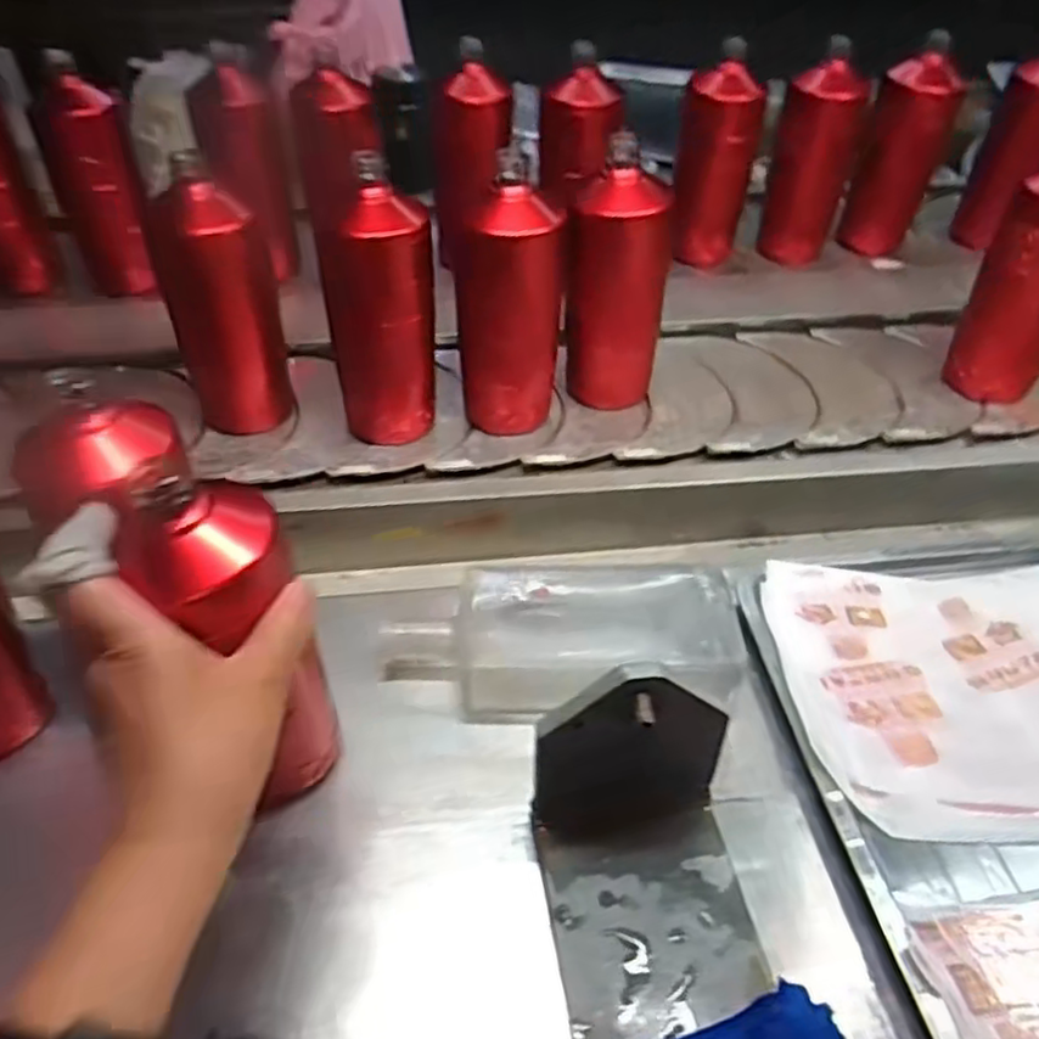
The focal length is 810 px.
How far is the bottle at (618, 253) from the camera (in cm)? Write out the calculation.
Edge pixels: (623, 130), (613, 410)
True span ≈ 22.5 cm
Apparent span = √((623 - 613)² + (410 - 130)²) = 280 px
Depth = focal length · true span / apparent span = 810 · 22.5 / 280 = 65.1 cm
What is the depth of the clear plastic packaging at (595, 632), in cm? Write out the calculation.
Edge pixels: (454, 647), (740, 632)
True span ≈ 18.1 cm
Apparent span = √((740 - 454)² + (647 - 632)²) = 286 px
Depth = focal length · true span / apparent span = 810 · 18.1 / 286 = 51.3 cm
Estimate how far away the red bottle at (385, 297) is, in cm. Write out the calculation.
Edge pixels: (380, 154), (378, 446)
True span ≈ 22.2 cm
Apparent span = √((380 - 378)² + (446 - 154)²) = 292 px
Depth = focal length · true span / apparent span = 810 · 22.2 / 292 = 61.6 cm
